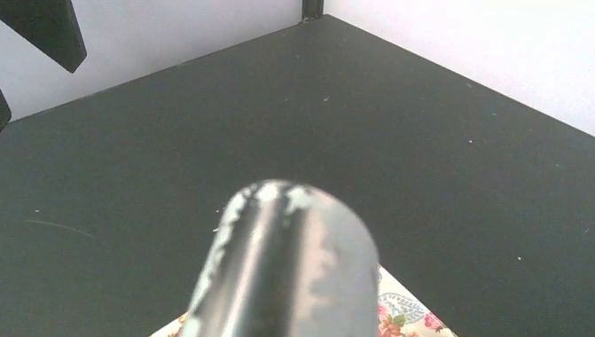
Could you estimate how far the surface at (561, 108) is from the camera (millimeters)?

Approximately 482 millimeters.

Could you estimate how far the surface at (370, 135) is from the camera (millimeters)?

Approximately 426 millimeters.

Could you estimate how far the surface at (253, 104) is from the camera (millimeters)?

Approximately 466 millimeters.

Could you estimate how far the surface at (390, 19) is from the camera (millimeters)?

Approximately 615 millimeters.

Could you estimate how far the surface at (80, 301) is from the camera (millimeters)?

Approximately 276 millimeters.

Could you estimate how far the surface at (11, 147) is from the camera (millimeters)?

Approximately 398 millimeters.

